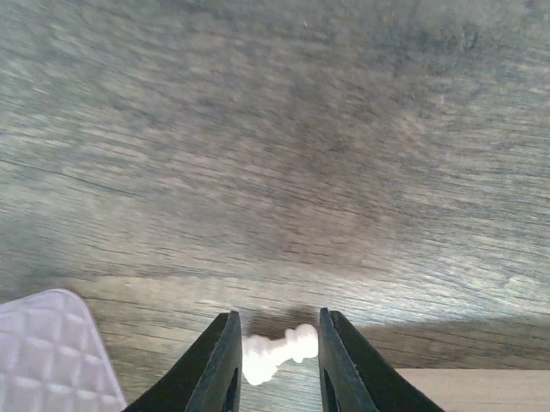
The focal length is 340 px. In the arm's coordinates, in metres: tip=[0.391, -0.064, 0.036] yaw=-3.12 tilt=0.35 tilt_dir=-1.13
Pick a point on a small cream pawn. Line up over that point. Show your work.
Small cream pawn: at (264, 354)
Spot straight below the gripper: (291, 294)
Error right in the picture ≈ -0.009 m
Error up in the picture ≈ -0.021 m
Picture right, in the arm's axes = (cos(yaw), sin(yaw)) = (cos(-3.12), sin(-3.12)) = (-1.000, -0.022)
Picture up, in the arm's axes = (-sin(yaw), cos(yaw)) = (0.022, -1.000)
Move = error right × picture right + error up × picture up = -0.009 × (-1.000, -0.022) + (-0.021) × (0.022, -1.000) = (0.009, 0.021) m
Target = tip + move = (0.391, -0.064) + (0.009, 0.021) = (0.400, -0.043) m
Distance to move = √(0.009² + 0.021²) = 0.023 m
Lined up before moving (within 0.02 m)? 0.023 ≥ 0.02, so no
